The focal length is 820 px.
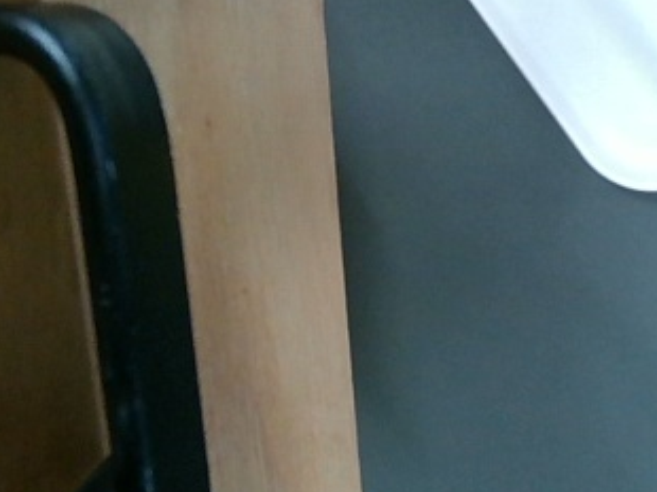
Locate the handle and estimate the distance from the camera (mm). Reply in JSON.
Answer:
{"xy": [115, 276], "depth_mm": 119}

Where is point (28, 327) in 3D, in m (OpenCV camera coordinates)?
(-0.048, 0.013, 0.147)

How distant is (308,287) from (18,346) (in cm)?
8.4

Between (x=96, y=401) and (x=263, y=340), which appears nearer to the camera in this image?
(x=96, y=401)

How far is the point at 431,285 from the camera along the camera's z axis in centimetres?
41.3

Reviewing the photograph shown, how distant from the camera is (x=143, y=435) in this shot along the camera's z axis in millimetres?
125

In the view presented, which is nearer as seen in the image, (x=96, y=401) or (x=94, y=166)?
(x=94, y=166)

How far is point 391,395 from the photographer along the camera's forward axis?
1.467ft

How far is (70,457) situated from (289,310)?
0.223ft

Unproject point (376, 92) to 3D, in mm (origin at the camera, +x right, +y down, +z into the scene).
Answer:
(24, -75, 398)

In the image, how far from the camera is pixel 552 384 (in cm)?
39.2

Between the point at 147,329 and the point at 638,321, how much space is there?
0.288 m

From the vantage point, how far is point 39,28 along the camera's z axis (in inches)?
4.64

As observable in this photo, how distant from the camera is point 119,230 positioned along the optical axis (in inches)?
4.65

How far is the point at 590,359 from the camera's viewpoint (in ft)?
1.238

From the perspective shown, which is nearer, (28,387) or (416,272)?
(28,387)

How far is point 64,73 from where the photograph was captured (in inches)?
4.56

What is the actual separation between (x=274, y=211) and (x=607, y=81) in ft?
0.627
